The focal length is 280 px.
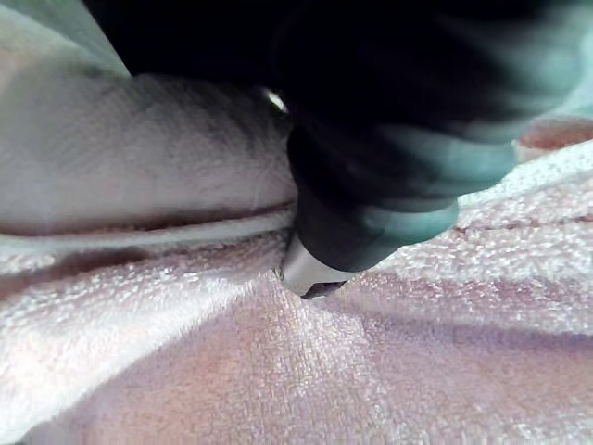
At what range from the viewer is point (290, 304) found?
0.120 m

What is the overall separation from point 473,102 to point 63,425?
0.593ft

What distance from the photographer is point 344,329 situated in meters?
0.117

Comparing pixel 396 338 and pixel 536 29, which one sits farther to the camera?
pixel 396 338

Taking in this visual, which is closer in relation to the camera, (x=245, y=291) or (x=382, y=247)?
(x=382, y=247)

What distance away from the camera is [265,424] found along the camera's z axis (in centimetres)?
11.0

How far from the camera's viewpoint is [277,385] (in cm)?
11.3

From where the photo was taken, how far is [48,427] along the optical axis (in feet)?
0.385

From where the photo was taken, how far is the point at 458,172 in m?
0.061

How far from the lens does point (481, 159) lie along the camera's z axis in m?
0.059

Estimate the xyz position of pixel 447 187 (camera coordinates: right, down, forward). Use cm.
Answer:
(3.4, -1.0, 6.6)

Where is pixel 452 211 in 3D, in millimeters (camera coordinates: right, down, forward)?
(42, -5, 79)

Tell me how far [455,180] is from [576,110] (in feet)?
0.310

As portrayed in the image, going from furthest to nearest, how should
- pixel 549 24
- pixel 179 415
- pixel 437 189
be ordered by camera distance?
pixel 179 415 > pixel 437 189 > pixel 549 24

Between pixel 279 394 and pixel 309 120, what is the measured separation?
0.339 feet

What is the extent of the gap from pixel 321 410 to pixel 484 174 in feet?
0.333

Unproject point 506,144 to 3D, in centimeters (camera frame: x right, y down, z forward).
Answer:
(4.4, -1.9, 6.1)

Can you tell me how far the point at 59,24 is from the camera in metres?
0.128

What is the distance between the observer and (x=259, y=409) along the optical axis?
11.2 centimetres

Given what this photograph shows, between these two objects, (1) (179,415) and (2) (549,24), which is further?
(1) (179,415)

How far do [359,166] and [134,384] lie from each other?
0.397 feet

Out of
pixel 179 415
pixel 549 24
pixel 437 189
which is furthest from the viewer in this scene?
pixel 179 415
